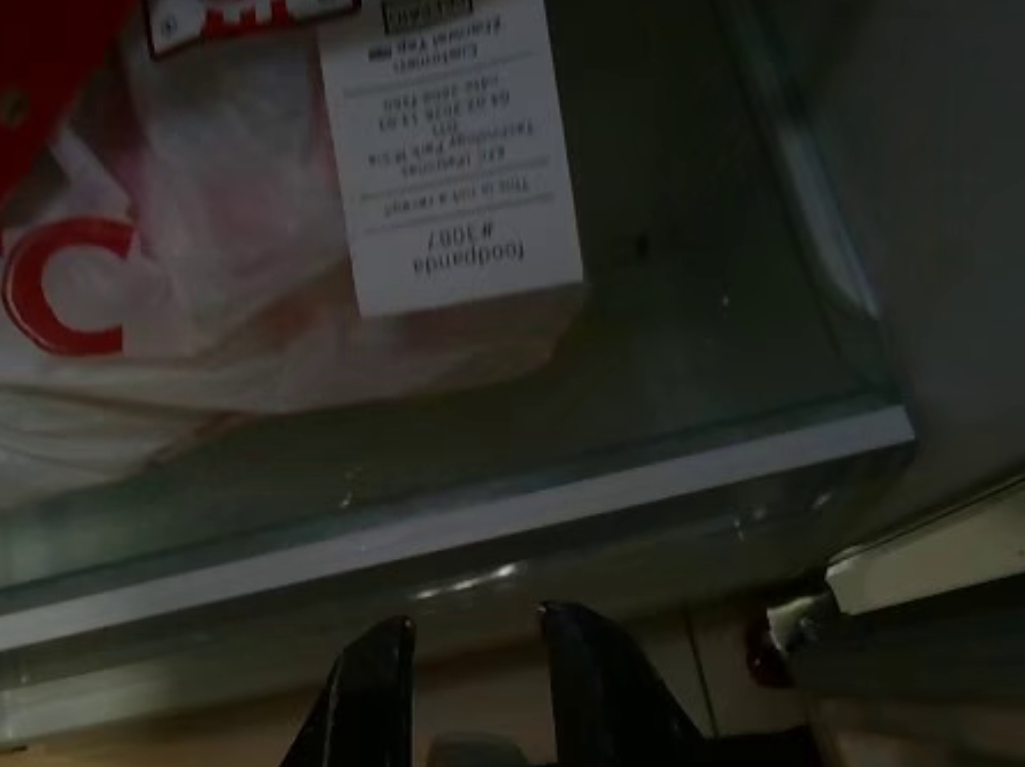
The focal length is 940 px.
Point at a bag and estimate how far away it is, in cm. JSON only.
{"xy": [155, 295], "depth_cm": 16.7}
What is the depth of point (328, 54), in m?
0.162
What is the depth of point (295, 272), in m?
0.165
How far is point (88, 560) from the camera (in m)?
0.238
